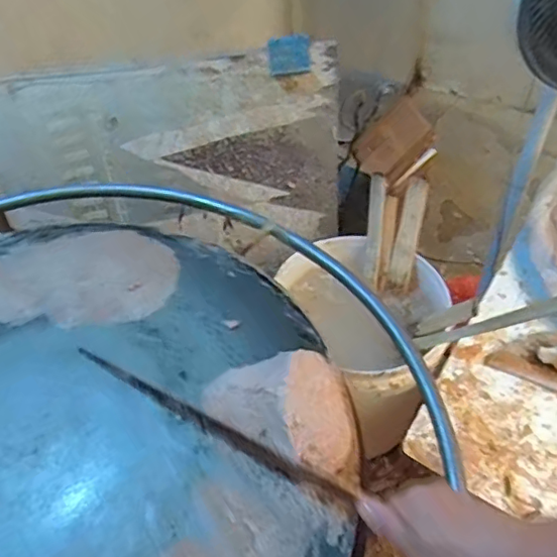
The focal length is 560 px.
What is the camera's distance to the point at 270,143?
100.9 centimetres

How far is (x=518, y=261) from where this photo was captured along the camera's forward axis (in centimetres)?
93.6

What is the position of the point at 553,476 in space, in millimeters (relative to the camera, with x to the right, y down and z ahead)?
(343, 247, 704)

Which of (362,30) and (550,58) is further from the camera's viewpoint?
(362,30)

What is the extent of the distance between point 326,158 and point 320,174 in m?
0.031

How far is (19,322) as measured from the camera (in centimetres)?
65.1

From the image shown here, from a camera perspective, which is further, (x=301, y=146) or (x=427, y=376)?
(x=301, y=146)

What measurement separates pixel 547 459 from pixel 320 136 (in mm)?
630

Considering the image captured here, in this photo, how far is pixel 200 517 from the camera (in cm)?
49.6

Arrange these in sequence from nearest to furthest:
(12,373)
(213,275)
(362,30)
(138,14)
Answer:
(12,373) < (213,275) < (138,14) < (362,30)

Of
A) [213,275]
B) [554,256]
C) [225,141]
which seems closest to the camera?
[213,275]

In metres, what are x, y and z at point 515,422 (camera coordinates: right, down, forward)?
(0.317, 0.192, 0.755)

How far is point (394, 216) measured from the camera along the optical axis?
939 millimetres

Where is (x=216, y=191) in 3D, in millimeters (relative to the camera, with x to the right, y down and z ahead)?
(-114, -160, 1037)

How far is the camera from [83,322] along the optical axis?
2.106ft

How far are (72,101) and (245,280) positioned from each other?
0.454 metres

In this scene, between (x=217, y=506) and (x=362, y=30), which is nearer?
(x=217, y=506)

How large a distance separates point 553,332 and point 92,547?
692mm

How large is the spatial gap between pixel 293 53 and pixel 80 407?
2.117ft

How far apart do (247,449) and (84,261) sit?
1.079 ft

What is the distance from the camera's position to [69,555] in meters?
0.477

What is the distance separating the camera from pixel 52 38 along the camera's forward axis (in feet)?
3.233

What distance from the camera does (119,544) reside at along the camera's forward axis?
0.484 meters
